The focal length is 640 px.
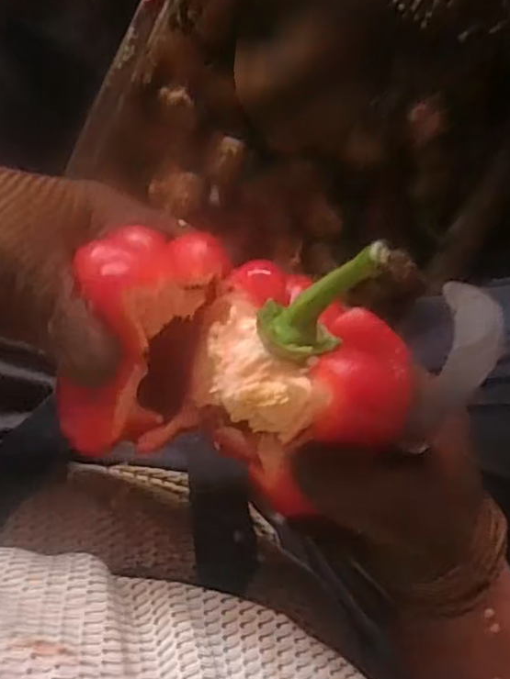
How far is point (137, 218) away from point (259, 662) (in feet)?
0.64

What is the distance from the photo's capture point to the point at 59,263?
0.807ft

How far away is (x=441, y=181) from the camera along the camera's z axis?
633 mm

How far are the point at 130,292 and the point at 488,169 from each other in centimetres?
49.5

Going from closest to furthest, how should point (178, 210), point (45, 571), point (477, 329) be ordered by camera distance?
point (477, 329) → point (45, 571) → point (178, 210)

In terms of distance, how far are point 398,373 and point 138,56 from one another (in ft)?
1.39

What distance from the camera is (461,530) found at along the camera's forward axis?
0.28m

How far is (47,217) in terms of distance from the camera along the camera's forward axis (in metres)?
0.25

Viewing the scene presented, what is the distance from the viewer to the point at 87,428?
25.7 cm

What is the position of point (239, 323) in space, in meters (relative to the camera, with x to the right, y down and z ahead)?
(-0.006, -0.006, 0.257)

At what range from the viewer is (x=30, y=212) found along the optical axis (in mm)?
251

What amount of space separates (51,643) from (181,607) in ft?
0.24

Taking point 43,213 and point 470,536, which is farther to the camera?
point 470,536

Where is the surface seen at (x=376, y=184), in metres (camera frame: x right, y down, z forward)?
(0.118, -0.151, 0.634)

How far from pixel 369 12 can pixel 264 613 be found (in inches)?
16.93

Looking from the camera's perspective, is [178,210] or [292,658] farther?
[178,210]

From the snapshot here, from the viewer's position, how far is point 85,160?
566 mm

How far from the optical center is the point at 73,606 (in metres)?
0.23

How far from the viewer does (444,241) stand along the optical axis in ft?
2.15

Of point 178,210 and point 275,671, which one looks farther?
point 178,210

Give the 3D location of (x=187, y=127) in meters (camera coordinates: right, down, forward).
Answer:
(-0.060, -0.187, 0.571)

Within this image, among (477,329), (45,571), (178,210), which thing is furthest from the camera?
(178,210)
